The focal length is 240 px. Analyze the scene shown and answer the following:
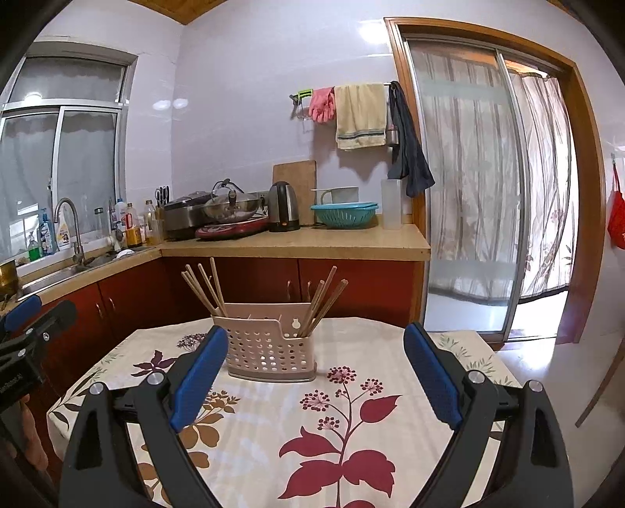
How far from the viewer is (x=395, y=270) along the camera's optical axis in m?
0.669

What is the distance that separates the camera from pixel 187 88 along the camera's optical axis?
1300 millimetres

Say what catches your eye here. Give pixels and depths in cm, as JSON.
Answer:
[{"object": "beige perforated utensil holder", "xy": [270, 349], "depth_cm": 39.9}]

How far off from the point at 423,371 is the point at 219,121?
1.709 meters

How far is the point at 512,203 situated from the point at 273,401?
5.092ft

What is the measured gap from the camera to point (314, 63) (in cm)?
101.9

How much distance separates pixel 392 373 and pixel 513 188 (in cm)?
137.1

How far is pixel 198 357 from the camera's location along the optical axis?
0.085m

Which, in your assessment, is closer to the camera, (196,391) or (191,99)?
(196,391)

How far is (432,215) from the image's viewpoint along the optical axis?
1261 mm

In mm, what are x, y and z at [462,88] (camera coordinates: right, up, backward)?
(921, 1094, -973)

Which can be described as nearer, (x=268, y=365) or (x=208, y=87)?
(x=268, y=365)

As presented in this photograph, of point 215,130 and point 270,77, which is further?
point 215,130

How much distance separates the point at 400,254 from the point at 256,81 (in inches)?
53.87

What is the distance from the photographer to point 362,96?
0.935 m

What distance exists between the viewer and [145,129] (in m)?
1.212

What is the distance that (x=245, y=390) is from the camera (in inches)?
15.63

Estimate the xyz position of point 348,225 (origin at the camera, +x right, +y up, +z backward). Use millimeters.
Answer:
(140, 159, -998)
